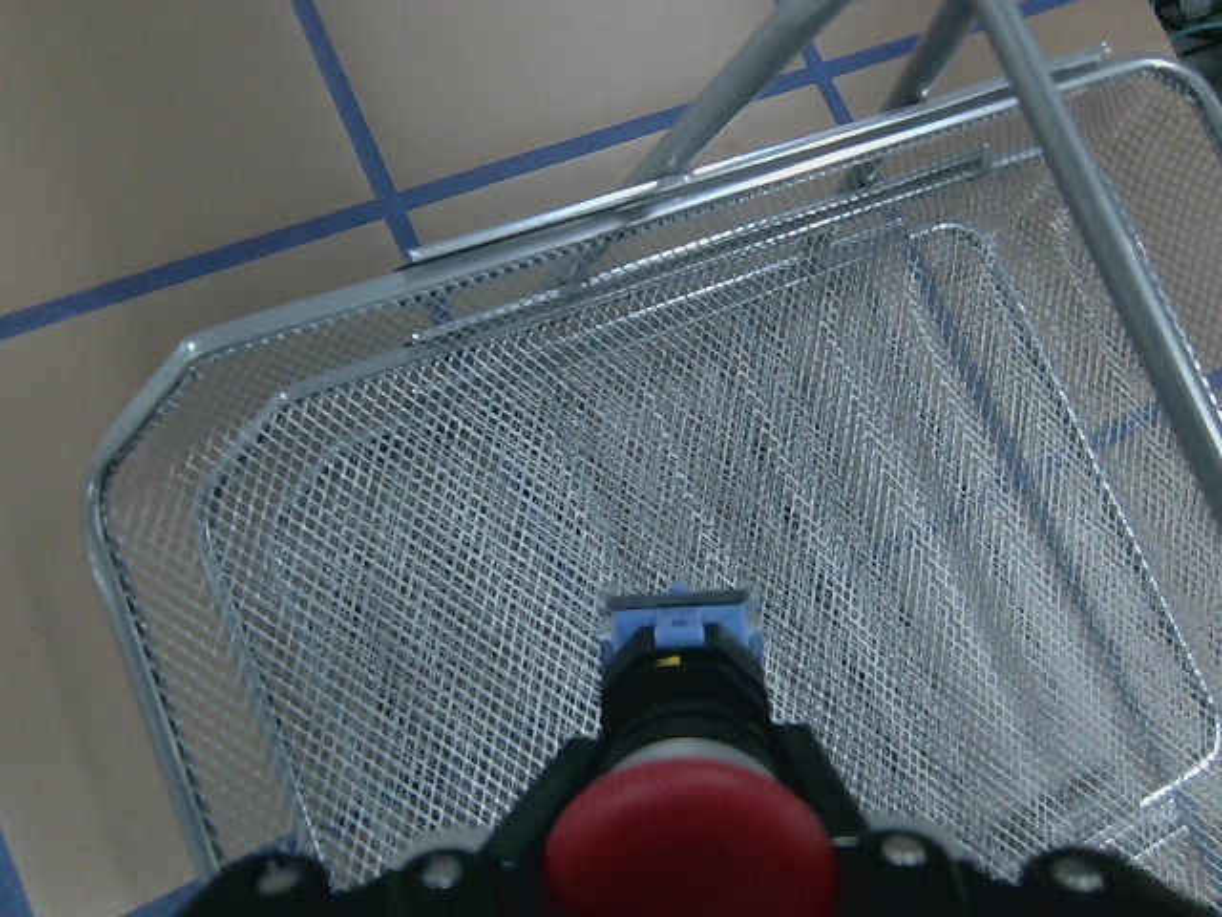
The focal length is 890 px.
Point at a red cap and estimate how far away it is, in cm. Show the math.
Position in the image: (694, 835)
Opposite edges: (548, 837), (829, 837)
Size in the image = 829 - 548 = 281 px
True size ≈ 3.8 cm
Distance = focal length · true size / size in the image = 890 · 3.8 / 281 = 12.0 cm
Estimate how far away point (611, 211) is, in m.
0.235
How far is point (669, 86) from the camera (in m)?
0.446
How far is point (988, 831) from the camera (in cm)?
36.3
